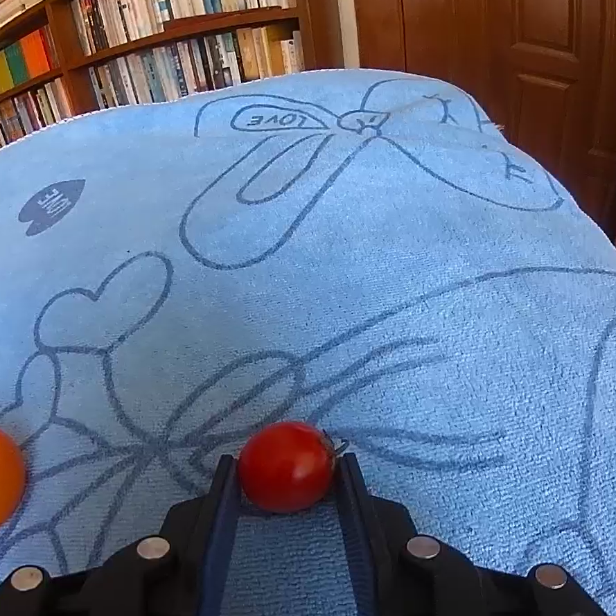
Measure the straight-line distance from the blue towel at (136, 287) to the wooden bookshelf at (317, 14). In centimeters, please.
~100.2 centimetres
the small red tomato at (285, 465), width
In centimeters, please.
~2.6 centimetres
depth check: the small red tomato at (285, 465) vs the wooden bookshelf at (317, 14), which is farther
the wooden bookshelf
